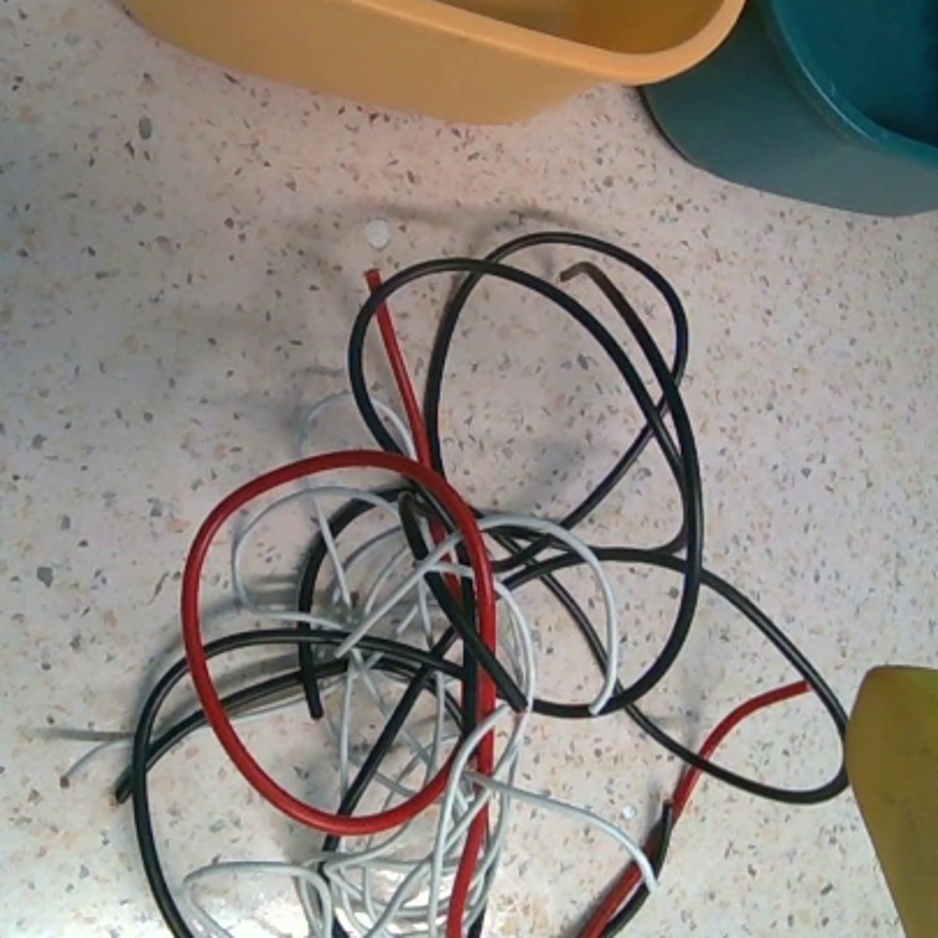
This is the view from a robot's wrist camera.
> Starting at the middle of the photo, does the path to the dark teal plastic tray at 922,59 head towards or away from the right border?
Towards
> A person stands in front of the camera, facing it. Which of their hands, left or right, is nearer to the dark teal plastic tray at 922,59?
Left
